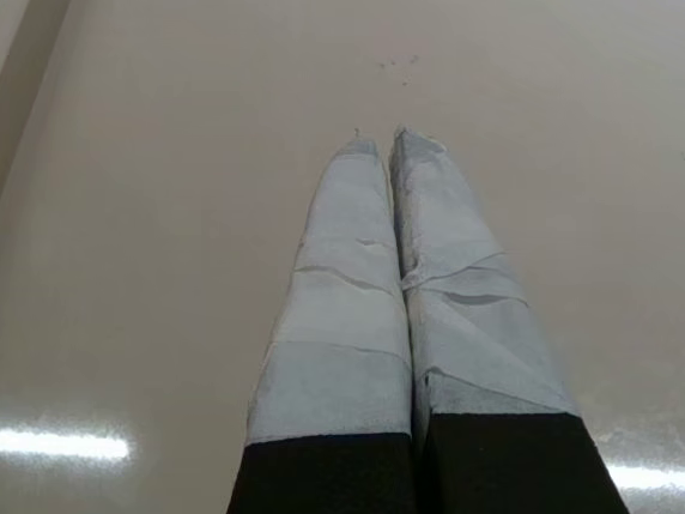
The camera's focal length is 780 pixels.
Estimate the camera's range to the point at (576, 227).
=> 27.1cm.
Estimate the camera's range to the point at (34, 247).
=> 26.3cm.
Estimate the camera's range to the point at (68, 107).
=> 29.9cm.
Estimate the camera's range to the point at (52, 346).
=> 24.4cm.
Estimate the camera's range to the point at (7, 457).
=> 22.5cm.
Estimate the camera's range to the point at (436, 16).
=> 32.7cm.
